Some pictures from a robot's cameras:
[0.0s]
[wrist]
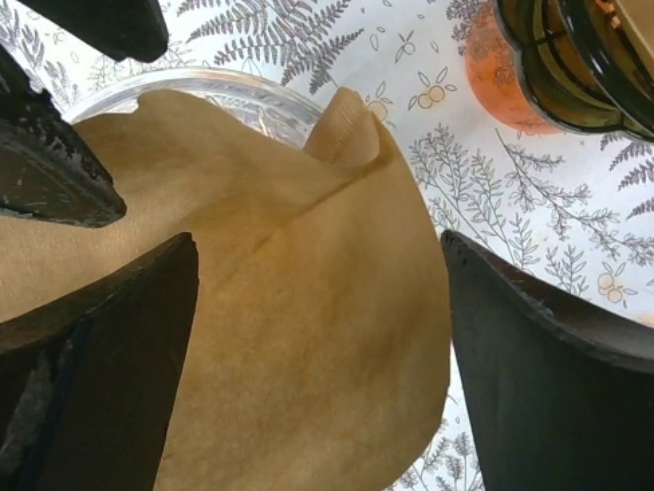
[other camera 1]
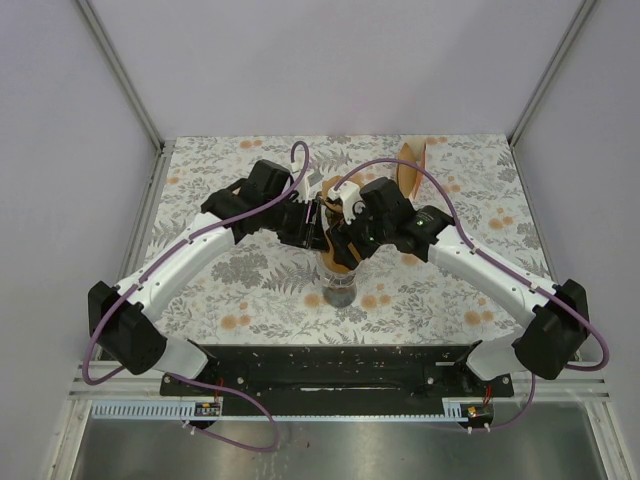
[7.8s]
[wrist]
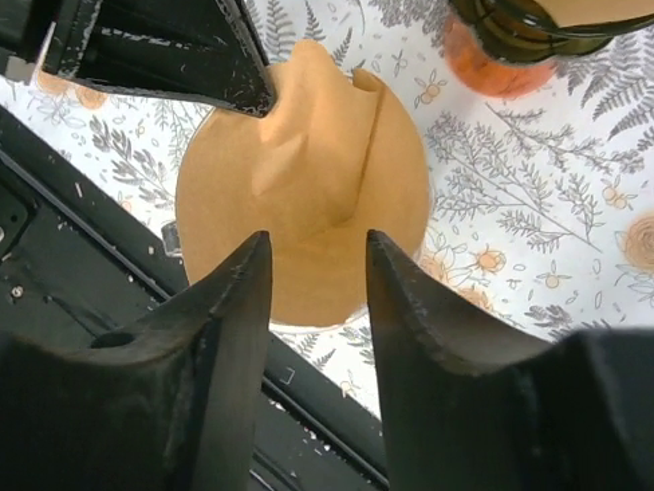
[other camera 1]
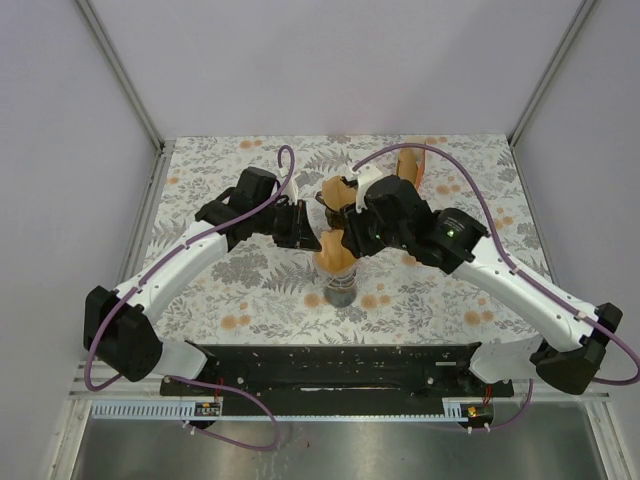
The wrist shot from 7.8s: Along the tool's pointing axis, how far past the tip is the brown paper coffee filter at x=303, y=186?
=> about 0.068 m
